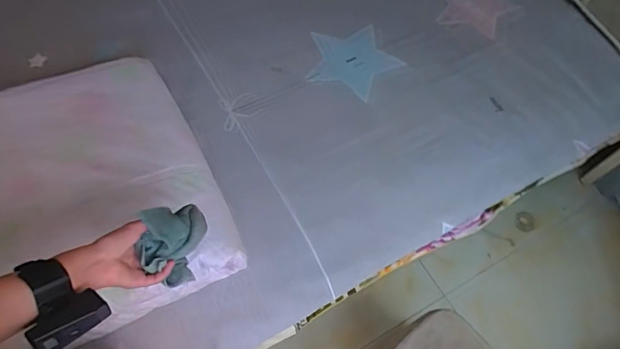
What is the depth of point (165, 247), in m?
0.540
